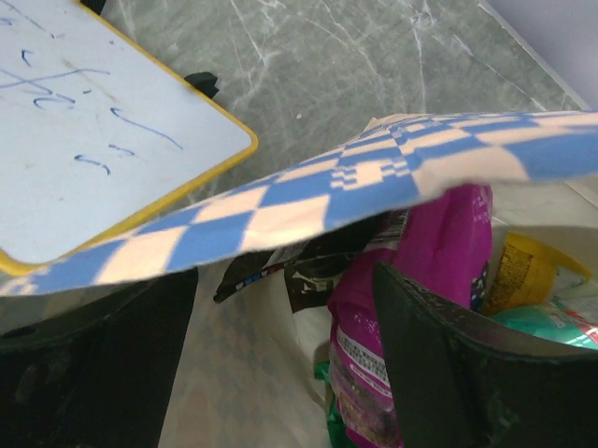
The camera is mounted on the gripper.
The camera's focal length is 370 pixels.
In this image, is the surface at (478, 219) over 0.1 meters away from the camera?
yes

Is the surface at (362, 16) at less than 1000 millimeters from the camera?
yes

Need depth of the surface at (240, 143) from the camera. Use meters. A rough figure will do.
0.31

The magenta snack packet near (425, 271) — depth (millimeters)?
181

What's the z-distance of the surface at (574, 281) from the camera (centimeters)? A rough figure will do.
27

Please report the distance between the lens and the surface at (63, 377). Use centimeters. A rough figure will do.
7

